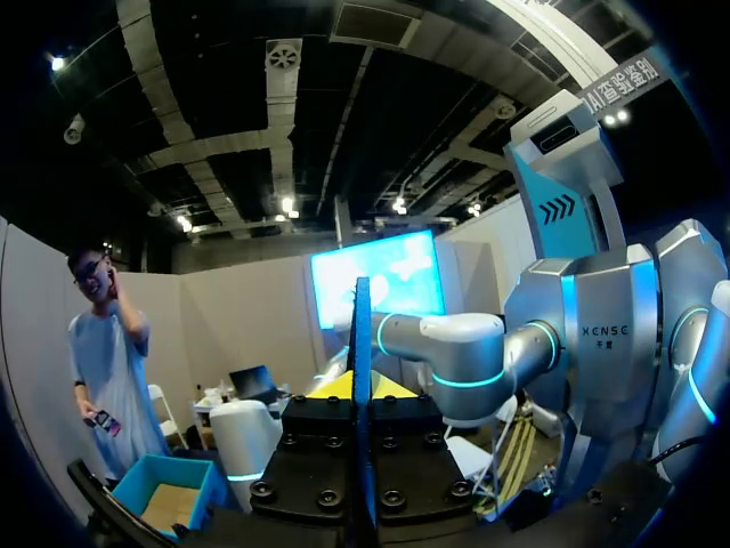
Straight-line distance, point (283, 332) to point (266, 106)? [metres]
Roughly 4.16 m in a straight line.
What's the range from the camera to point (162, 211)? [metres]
Depth: 5.33 m.
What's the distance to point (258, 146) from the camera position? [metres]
4.35 m or so.
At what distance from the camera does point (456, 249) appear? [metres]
Its depth is about 2.57 m.
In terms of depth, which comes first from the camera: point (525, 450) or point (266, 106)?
point (525, 450)
